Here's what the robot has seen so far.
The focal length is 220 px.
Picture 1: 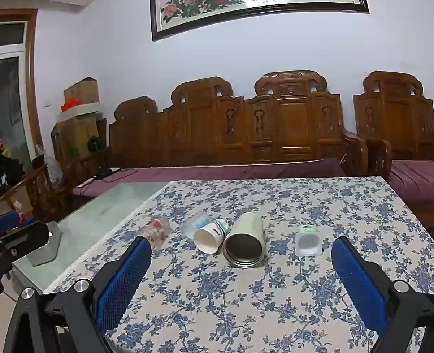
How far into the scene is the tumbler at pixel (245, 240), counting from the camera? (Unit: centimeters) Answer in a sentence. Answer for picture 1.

It's 48cm away.

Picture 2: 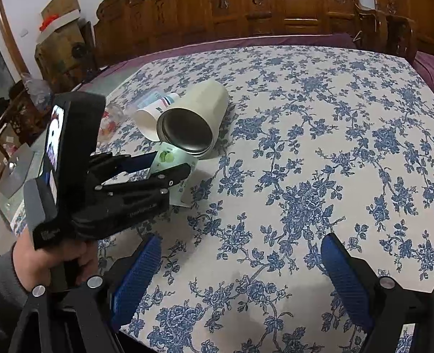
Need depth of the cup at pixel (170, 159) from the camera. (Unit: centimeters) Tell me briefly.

About 25cm from the camera.

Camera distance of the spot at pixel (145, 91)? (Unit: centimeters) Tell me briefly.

61cm.

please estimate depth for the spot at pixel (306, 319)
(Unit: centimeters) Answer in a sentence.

Its depth is about 16cm.

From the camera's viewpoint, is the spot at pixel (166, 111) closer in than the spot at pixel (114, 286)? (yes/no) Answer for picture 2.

No.

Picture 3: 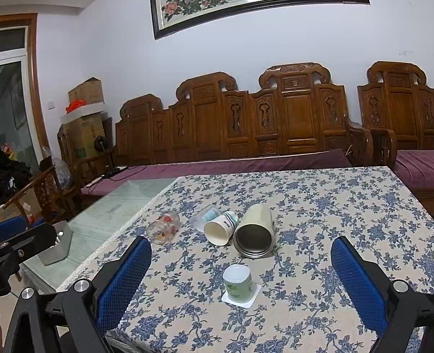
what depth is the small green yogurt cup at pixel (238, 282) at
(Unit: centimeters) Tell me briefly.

35cm.

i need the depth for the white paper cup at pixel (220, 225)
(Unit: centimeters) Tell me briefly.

54cm from the camera.

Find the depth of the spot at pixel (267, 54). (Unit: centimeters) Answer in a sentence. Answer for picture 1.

It's about 144cm away.

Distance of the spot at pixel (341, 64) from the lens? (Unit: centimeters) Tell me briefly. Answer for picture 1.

Roughly 127cm.

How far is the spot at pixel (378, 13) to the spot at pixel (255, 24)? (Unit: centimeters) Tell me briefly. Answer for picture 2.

Around 82cm, point to point.

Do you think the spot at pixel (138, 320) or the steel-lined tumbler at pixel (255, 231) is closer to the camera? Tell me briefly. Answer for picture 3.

Should be the spot at pixel (138, 320).

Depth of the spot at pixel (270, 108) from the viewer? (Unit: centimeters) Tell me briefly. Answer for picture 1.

Approximately 152cm.

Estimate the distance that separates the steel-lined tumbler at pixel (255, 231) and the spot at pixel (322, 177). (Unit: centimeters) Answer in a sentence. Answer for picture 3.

It comes to 46cm.

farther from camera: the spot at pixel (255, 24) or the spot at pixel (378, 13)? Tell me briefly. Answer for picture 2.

the spot at pixel (255, 24)

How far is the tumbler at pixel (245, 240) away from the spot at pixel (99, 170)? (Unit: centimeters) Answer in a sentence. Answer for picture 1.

It's about 193cm.

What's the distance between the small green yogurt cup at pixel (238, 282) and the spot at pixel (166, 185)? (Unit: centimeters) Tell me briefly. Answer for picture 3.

roughly 78cm

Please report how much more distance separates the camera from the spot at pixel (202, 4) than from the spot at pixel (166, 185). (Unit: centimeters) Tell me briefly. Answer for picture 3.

By about 38cm.

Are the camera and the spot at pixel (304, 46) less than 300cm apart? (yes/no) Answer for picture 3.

Yes.

